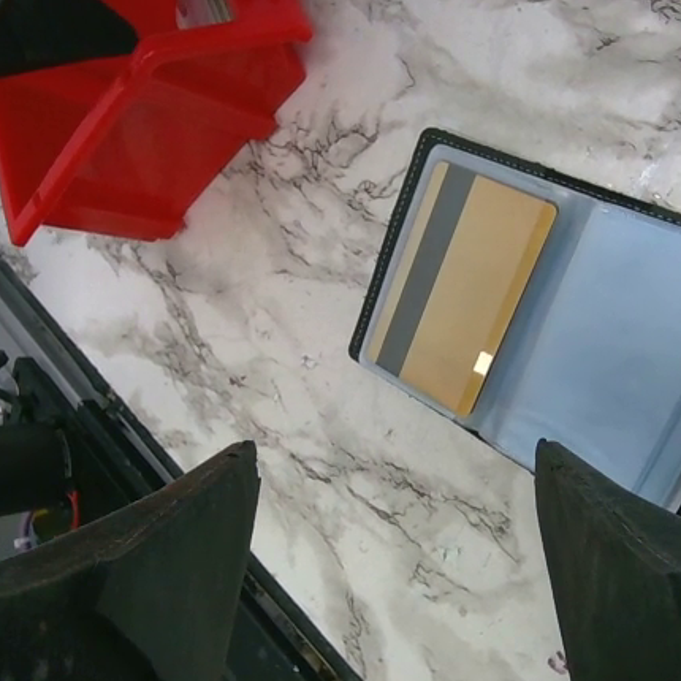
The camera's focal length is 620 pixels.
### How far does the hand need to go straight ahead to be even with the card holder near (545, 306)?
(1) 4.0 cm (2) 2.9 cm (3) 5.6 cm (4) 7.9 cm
(4) 7.9 cm

